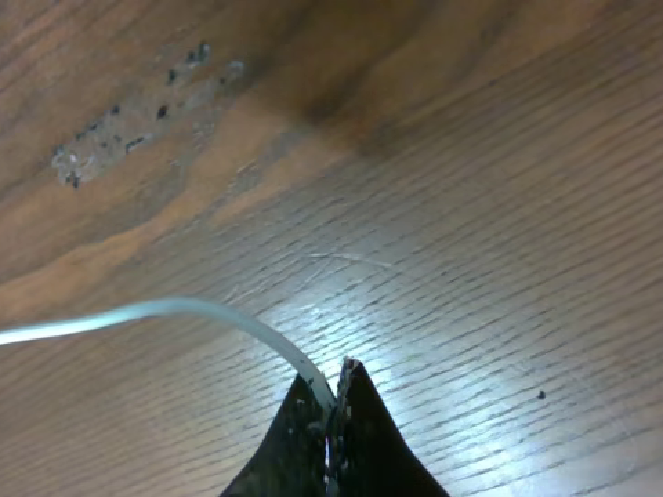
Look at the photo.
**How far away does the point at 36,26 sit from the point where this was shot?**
149 mm.

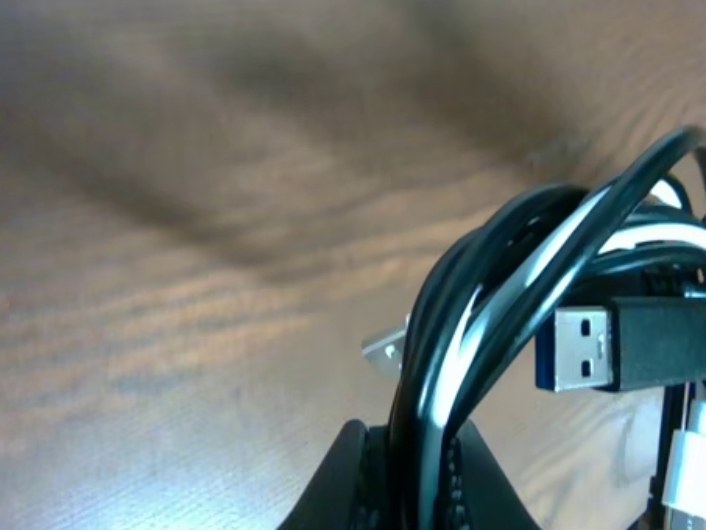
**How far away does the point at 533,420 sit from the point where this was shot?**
339 mm.

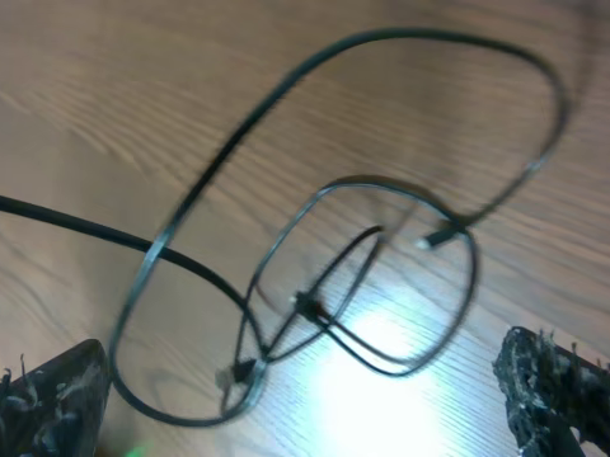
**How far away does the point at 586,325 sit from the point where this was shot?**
253 mm.

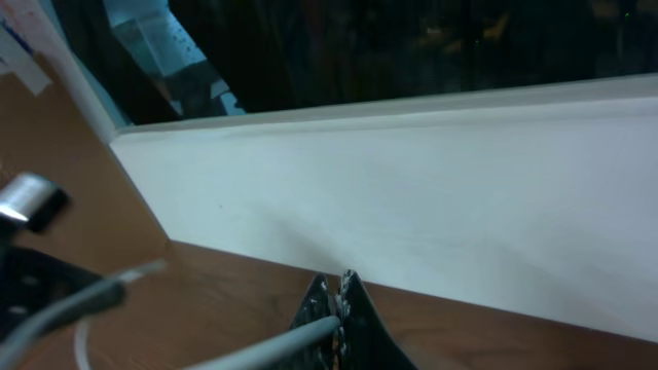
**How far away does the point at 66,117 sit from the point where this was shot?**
827 mm.

